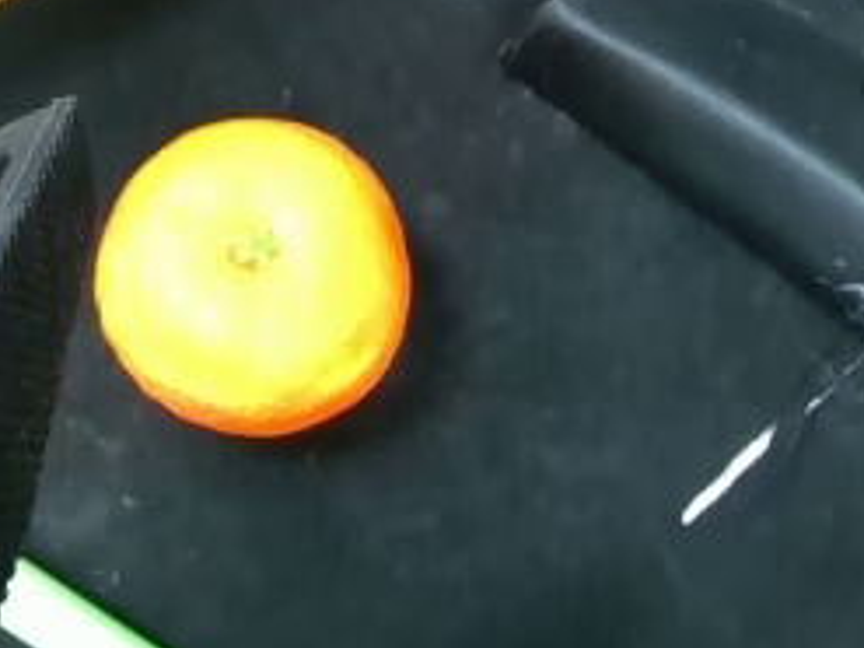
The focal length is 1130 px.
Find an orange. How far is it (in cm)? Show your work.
Location: (250, 288)
Endpoints: (253, 120), (253, 436)
Apparent size = 436 - 120 = 316 px
Actual size ~ 7.2 cm
Distance from the camera = focal length * actual size / apparent size = 1130 * 7.2 / 316 = 25.7 cm
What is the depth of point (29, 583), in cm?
25.9
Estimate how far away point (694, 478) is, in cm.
29.7
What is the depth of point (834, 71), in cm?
30.7
